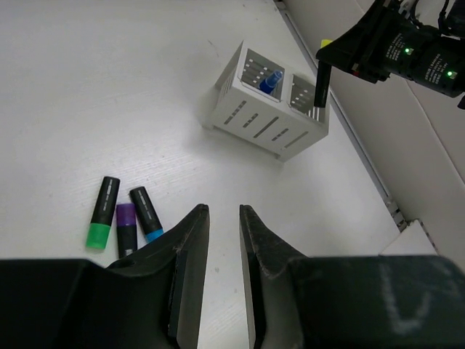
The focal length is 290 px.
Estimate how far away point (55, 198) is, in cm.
38.7
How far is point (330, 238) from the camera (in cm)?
58.5
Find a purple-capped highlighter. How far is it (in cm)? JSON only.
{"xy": [126, 228], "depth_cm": 40.1}
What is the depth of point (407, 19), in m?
0.357
